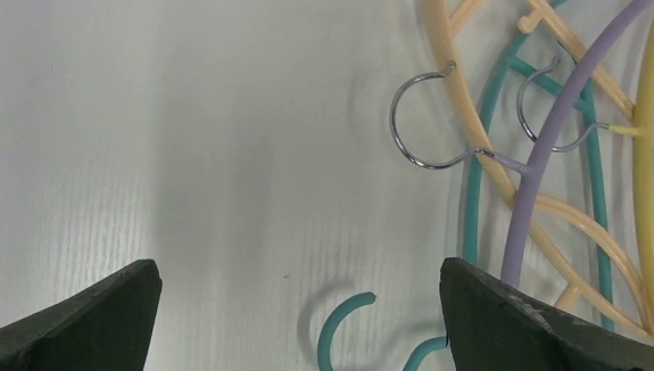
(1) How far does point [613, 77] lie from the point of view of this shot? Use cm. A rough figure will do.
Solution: Its depth is about 32 cm.
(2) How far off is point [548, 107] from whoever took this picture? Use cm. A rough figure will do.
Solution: It's about 30 cm away.
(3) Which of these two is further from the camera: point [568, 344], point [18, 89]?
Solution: Point [18, 89] is the farther one.
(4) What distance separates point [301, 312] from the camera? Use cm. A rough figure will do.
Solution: Estimated at 26 cm.
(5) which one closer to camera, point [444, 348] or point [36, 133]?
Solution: Point [36, 133] is nearer.
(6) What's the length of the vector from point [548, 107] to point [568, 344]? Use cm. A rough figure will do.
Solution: My estimate is 25 cm.
